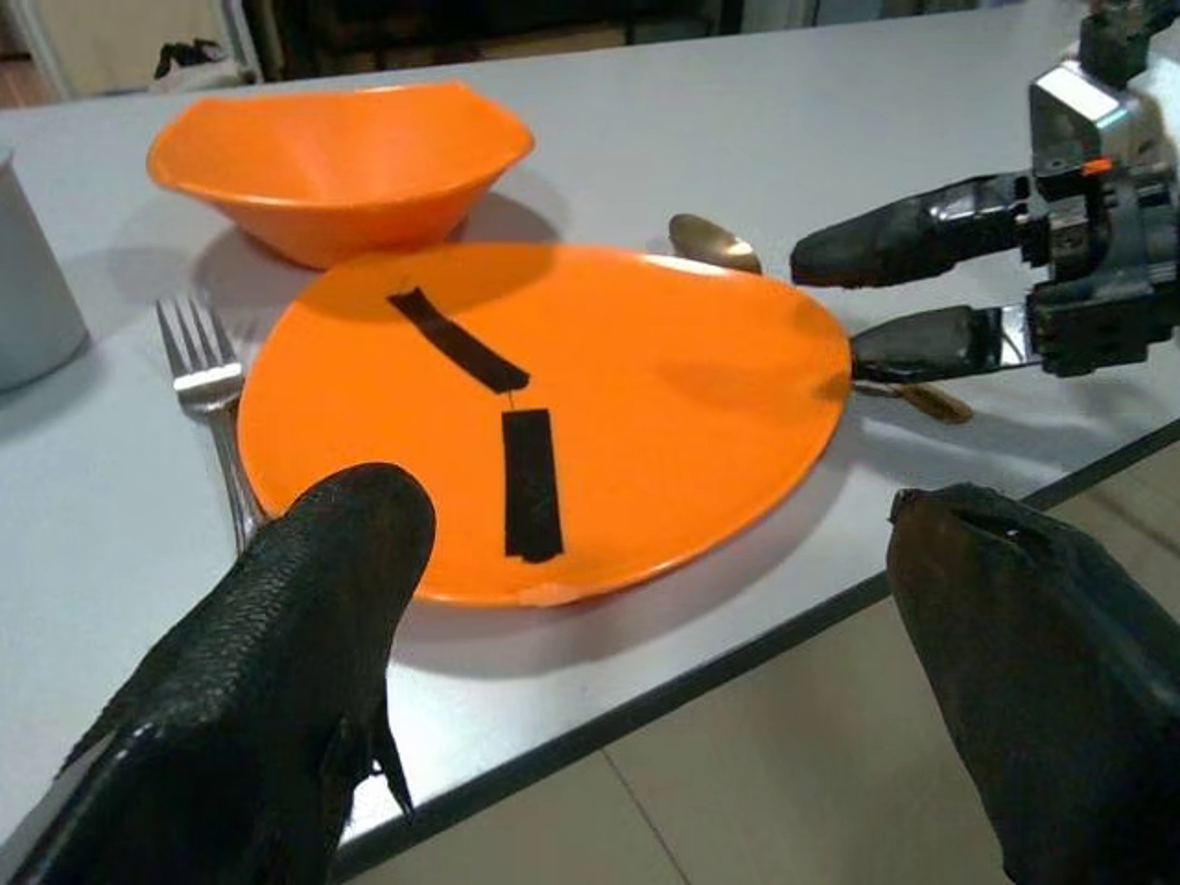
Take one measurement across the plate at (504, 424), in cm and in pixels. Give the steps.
True size ≈ 20.6 cm
Opposite edges: (240, 424), (836, 424)
Apparent size = 836 − 240 = 596 px
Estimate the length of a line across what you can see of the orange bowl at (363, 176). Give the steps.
True size ≈ 14.6 cm
Opposite edges: (170, 188), (510, 167)
Apparent size = √((510 − 170)² + (188 − 167)²) = 341 px
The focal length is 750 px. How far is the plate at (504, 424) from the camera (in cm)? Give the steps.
Depth = focal length × true size ÷ apparent size = 750 × 20.6 ÷ 596 = 25.9 cm
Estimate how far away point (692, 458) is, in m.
0.256
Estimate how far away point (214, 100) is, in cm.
38.4
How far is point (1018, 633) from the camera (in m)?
0.072
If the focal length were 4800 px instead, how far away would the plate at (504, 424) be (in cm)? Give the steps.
Depth = focal length × true size ÷ apparent size = 4800 × 20.6 ÷ 596 = 165.9 cm
